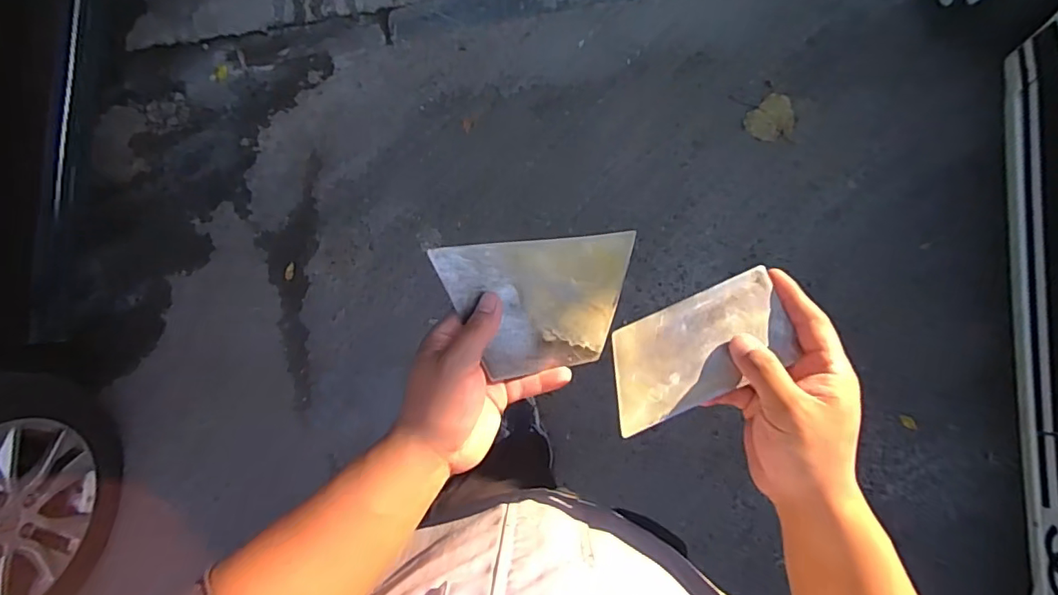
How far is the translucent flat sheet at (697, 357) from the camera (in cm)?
38.8
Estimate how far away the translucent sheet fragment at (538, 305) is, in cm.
43.3
